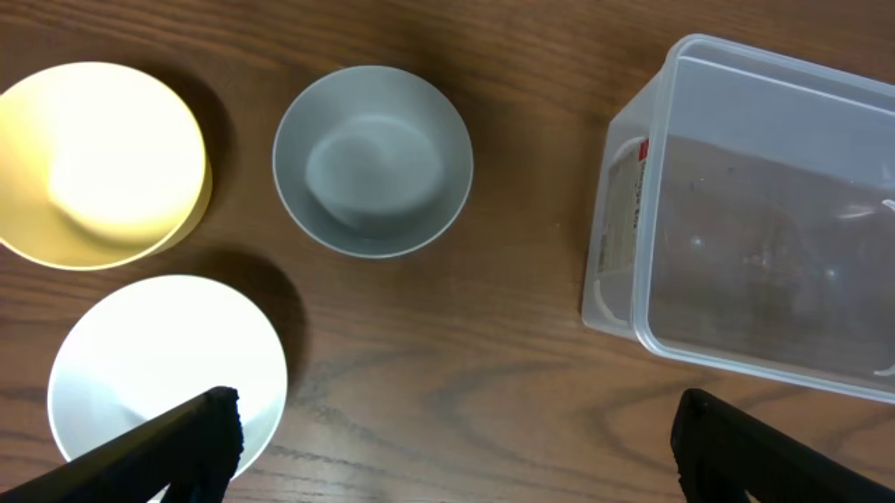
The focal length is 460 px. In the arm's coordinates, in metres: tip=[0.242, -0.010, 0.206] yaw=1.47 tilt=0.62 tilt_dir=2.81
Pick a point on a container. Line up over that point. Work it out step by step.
Container: pixel (741, 260)
Going straight down, the gripper lands at: (396, 346)
Offset right in the image ≈ 0.266 m
Offset up in the image ≈ 0.067 m
Image right, in the arm's axes = (cos(yaw), sin(yaw)) = (cos(1.47), sin(1.47)) = (0.101, 0.995)
Image up, in the arm's axes = (-sin(yaw), cos(yaw)) = (-0.995, 0.101)
Move = offset right × image right + offset up × image up = 0.266 × (0.101, 0.995) + 0.067 × (-0.995, 0.101) = (-0.040, 0.271) m
Target = tip + move = (0.242, -0.010) + (-0.040, 0.271) = (0.202, 0.261) m
Length of the move = √((-0.040)² + 0.271²) = 0.274 m
Lined up before moving (within 0.02 m)? 0.274 ≥ 0.02, so no
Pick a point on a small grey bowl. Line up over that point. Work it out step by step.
Small grey bowl: pixel (371, 144)
Going straight down, the gripper lands at: (396, 346)
Offset right in the image ≈ -0.022 m
Offset up in the image ≈ 0.139 m
Image right, in the arm's axes = (cos(yaw), sin(yaw)) = (cos(1.47), sin(1.47)) = (0.101, 0.995)
Image up, in the arm's axes = (-sin(yaw), cos(yaw)) = (-0.995, 0.101)
Move = offset right × image right + offset up × image up = -0.022 × (0.101, 0.995) + 0.139 × (-0.995, 0.101) = (-0.141, -0.008) m
Target = tip + move = (0.242, -0.010) + (-0.141, -0.008) = (0.101, -0.018) m
Length of the move = √((-0.141)² + (-0.008)²) = 0.141 m
Lined up before moving (within 0.02 m)? 0.141 ≥ 0.02, so no
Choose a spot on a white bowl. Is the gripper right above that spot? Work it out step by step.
White bowl: pixel (175, 337)
Going straight down, the gripper lands at: (396, 346)
Offset right in the image ≈ -0.140 m
Offset up in the image ≈ 0.005 m
Image right, in the arm's axes = (cos(yaw), sin(yaw)) = (cos(1.47), sin(1.47)) = (0.101, 0.995)
Image up, in the arm's axes = (-sin(yaw), cos(yaw)) = (-0.995, 0.101)
Move = offset right × image right + offset up × image up = -0.140 × (0.101, 0.995) + 0.005 × (-0.995, 0.101) = (-0.019, -0.139) m
Target = tip + move = (0.242, -0.010) + (-0.019, -0.139) = (0.223, -0.149) m
Length of the move = √((-0.019)² + (-0.139)²) = 0.140 m
Lined up (within 0.02 m)? 0.140 ≥ 0.02, so no
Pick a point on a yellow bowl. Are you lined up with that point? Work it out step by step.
Yellow bowl: pixel (104, 165)
Going straight down, the gripper lands at: (396, 346)
Offset right in the image ≈ -0.194 m
Offset up in the image ≈ 0.115 m
Image right, in the arm's axes = (cos(yaw), sin(yaw)) = (cos(1.47), sin(1.47)) = (0.101, 0.995)
Image up, in the arm's axes = (-sin(yaw), cos(yaw)) = (-0.995, 0.101)
Move = offset right × image right + offset up × image up = -0.194 × (0.101, 0.995) + 0.115 × (-0.995, 0.101) = (-0.134, -0.181) m
Target = tip + move = (0.242, -0.010) + (-0.134, -0.181) = (0.108, -0.191) m
Length of the move = √((-0.134)² + (-0.181)²) = 0.225 m
Lined up (within 0.02 m)? 0.225 ≥ 0.02, so no
